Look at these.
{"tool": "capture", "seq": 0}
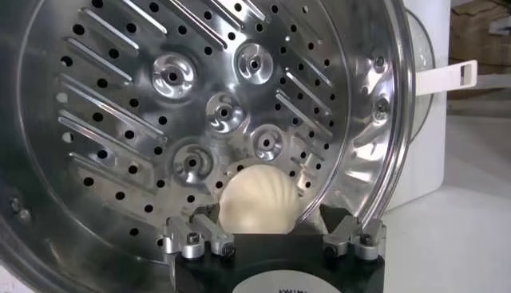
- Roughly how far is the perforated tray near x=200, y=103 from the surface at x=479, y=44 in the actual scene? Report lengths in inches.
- 95.7 in.
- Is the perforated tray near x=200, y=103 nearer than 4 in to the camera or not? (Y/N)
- N.
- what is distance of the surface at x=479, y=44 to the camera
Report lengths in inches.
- 73.6 in.
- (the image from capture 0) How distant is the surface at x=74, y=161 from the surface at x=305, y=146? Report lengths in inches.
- 7.9 in.
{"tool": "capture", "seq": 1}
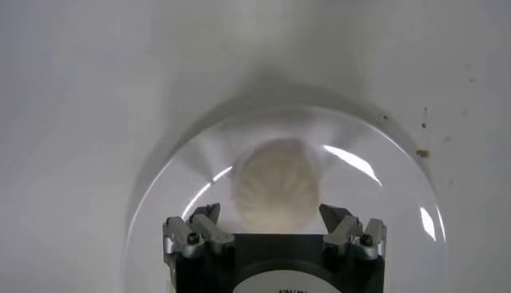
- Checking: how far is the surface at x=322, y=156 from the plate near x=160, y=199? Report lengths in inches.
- 6.3 in.
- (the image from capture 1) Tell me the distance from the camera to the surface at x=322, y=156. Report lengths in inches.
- 10.3 in.
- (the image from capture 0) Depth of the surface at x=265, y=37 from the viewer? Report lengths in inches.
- 9.2 in.
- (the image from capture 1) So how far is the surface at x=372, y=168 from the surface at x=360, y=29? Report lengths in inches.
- 5.6 in.
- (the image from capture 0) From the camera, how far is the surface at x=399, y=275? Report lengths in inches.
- 14.1 in.
